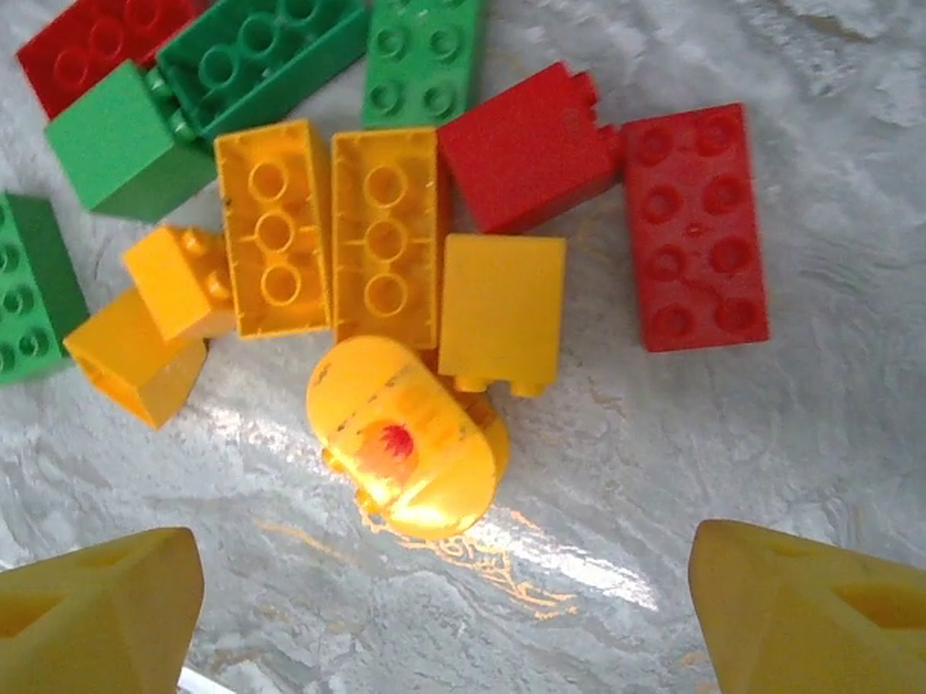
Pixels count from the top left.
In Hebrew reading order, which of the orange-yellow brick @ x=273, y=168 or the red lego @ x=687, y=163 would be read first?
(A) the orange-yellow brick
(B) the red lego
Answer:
(B) the red lego
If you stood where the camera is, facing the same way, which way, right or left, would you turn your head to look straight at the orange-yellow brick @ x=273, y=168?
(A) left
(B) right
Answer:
(A) left
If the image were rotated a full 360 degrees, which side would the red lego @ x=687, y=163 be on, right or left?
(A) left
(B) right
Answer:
(B) right
